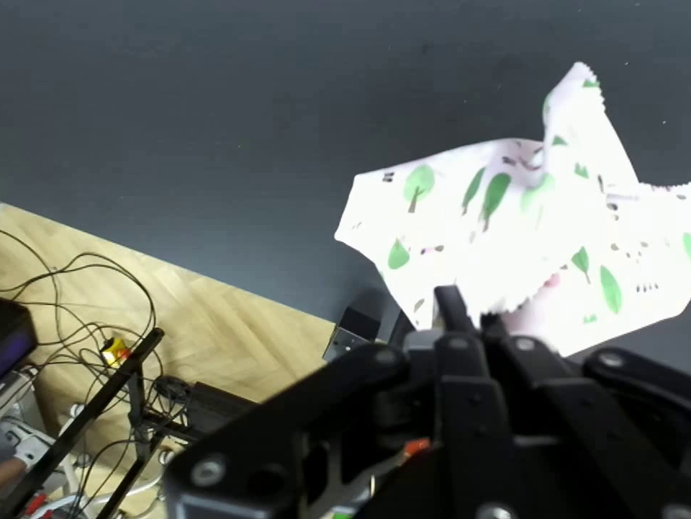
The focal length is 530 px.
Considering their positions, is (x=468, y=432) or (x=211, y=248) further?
(x=211, y=248)

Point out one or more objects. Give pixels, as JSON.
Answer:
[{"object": "cloth", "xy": [538, 227]}]

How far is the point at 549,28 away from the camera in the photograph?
15.17 inches

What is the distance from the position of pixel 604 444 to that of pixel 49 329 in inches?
102.75

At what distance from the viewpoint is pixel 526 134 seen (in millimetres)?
435

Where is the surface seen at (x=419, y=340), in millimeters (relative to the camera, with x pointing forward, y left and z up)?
(142, -20, -22)

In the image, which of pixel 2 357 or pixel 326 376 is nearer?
pixel 326 376

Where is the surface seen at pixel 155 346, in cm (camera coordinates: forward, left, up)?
(209.1, 73.8, -33.9)

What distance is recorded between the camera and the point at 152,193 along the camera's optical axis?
60.1cm

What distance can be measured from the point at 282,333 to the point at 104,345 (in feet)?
2.803

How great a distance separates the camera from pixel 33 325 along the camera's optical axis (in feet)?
7.712

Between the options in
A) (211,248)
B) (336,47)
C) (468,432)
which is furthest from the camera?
(211,248)

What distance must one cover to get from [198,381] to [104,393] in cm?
45.0

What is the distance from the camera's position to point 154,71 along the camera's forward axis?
20.02 inches

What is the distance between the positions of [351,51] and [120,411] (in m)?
2.443

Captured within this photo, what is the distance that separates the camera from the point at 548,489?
8.4 cm

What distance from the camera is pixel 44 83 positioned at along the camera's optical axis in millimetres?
556

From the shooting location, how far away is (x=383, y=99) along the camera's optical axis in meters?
0.456
